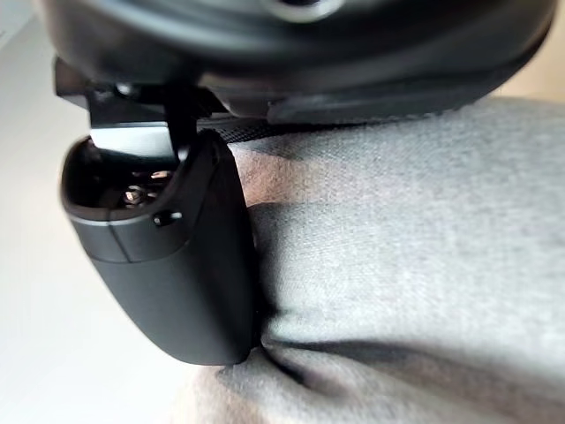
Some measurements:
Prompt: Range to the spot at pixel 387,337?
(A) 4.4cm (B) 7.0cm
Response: (B) 7.0cm

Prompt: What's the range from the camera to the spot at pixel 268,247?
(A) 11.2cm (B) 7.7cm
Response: (B) 7.7cm

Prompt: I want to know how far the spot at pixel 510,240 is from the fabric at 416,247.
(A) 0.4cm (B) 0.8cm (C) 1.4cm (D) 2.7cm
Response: (D) 2.7cm

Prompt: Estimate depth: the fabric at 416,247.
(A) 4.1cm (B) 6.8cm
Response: (B) 6.8cm

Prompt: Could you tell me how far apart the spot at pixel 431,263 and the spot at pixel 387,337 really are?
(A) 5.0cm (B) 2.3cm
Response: (B) 2.3cm

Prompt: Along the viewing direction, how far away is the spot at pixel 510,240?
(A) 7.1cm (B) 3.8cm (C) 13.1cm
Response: (A) 7.1cm

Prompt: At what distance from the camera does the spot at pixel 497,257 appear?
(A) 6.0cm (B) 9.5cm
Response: (A) 6.0cm

